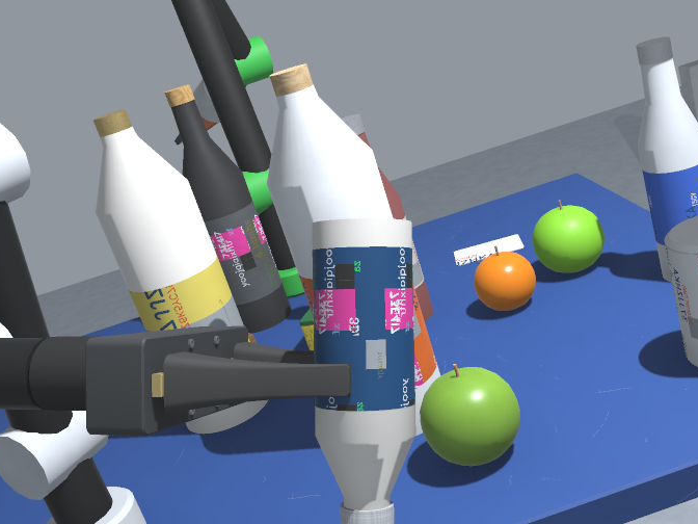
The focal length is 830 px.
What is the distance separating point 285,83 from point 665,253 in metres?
0.415

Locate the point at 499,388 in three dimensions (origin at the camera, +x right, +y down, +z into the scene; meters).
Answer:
(0.110, 0.093, 0.606)

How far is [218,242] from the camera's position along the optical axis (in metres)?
0.985

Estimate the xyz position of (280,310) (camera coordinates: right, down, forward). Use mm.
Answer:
(-84, 60, 1028)

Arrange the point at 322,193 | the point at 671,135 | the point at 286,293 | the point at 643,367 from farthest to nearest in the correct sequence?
the point at 286,293
the point at 671,135
the point at 643,367
the point at 322,193

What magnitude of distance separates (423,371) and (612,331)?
0.194m

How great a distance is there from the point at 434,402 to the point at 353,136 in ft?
0.695

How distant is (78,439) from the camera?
637mm

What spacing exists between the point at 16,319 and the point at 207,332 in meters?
0.170

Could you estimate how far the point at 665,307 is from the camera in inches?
30.03

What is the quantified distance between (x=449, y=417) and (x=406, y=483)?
74 millimetres

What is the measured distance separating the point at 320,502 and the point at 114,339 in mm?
276

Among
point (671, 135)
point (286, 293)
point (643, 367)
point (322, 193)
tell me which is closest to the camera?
point (322, 193)

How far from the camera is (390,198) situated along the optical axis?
85.8cm

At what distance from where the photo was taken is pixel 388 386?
0.440m

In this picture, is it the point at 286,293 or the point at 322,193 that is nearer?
the point at 322,193

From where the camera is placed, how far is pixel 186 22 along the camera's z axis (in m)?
1.033

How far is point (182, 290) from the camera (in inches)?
30.07

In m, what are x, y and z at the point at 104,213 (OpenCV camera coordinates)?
(-0.217, -0.043, 0.747)

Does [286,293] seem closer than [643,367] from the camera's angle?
No

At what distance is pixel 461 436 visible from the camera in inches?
23.33

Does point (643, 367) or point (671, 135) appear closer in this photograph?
point (643, 367)

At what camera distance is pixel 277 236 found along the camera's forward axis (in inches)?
42.72
